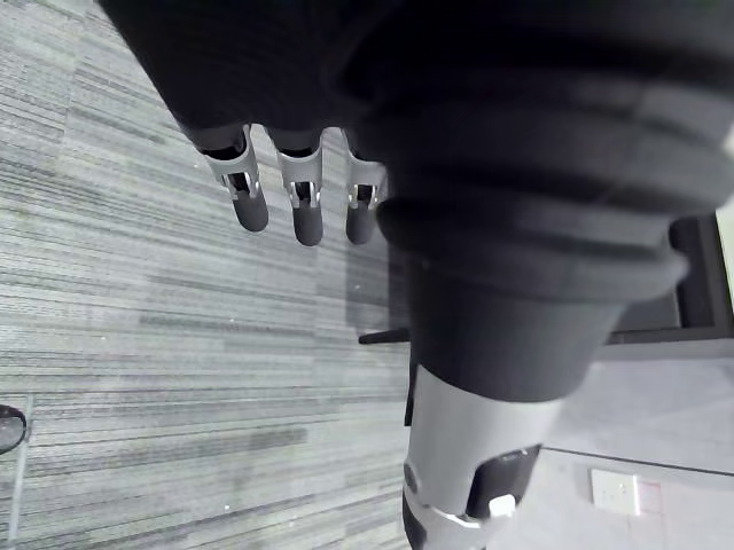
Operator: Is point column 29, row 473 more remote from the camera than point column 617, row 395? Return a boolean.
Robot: False
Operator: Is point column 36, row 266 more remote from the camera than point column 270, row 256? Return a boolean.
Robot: False
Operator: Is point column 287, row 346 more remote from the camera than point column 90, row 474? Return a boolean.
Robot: True
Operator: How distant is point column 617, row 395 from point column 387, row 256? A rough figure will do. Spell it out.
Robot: Six hundred seventy-three millimetres.
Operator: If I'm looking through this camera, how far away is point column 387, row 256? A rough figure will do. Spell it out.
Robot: One thousand four millimetres.
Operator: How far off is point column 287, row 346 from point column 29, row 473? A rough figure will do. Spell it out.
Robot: Four hundred twenty-four millimetres.
